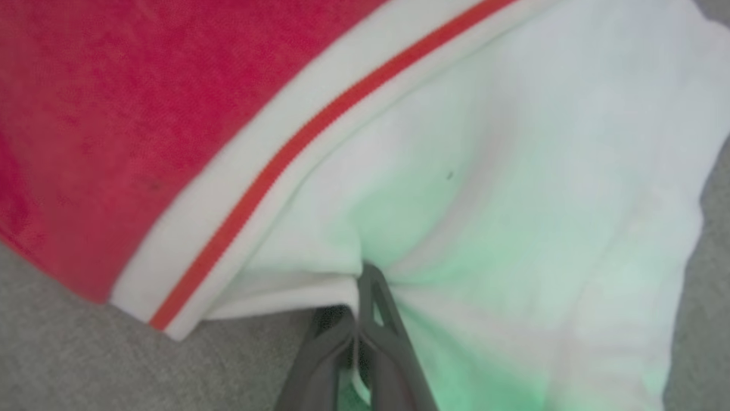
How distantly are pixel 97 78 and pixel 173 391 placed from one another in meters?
0.085

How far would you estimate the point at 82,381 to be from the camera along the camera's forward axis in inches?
3.53

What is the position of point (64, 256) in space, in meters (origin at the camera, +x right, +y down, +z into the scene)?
(-0.075, 0.013, 0.088)

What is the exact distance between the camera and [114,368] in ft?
0.301

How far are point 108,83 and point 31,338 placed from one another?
6.8cm

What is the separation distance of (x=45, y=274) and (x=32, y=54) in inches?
2.24

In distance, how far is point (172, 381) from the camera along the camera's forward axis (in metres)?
0.095

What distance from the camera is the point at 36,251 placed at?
8.7 cm

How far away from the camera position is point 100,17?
0.306 feet

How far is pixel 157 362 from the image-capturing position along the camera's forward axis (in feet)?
0.309

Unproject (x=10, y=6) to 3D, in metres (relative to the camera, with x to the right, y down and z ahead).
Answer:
(-0.090, -0.051, 0.087)

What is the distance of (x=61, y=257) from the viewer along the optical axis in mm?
88

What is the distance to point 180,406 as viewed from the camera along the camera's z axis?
9.5cm

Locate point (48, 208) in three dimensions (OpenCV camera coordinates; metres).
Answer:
(-0.079, 0.001, 0.088)

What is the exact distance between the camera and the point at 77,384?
0.293 feet

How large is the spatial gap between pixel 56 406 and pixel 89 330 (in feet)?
0.068

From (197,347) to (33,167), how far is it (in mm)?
62
